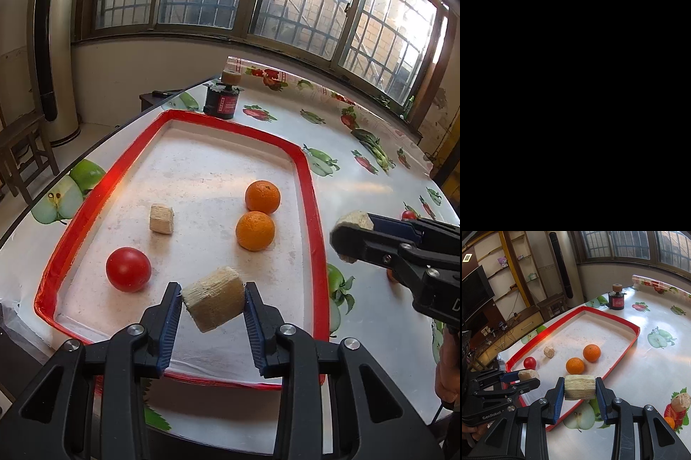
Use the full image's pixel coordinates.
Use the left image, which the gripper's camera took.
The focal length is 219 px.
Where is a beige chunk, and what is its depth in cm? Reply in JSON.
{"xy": [162, 219], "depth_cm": 17.1}
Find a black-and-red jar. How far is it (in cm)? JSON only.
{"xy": [221, 101], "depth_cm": 32.8}
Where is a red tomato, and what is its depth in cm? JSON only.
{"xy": [128, 270], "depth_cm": 13.5}
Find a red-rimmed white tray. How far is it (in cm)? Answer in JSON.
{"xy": [310, 198], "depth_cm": 22.4}
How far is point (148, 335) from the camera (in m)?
0.076
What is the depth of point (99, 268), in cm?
15.7
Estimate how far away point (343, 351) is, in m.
0.060
